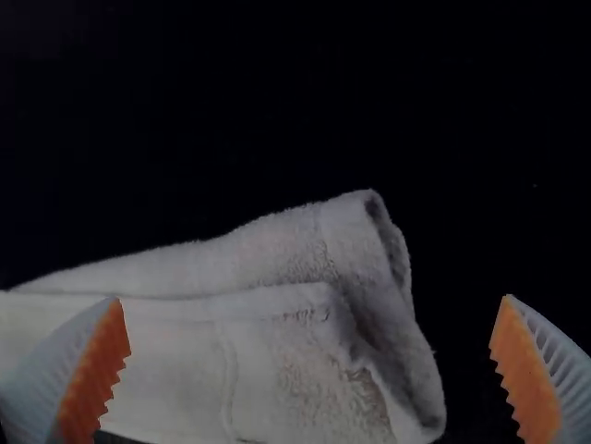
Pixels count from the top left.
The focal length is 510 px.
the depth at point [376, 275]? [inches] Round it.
6 in
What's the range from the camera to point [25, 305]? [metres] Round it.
0.34 m
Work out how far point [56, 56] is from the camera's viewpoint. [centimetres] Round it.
39 cm
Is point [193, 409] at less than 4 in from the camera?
no
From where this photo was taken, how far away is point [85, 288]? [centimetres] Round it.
28 cm
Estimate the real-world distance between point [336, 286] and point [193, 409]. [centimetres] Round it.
9 cm
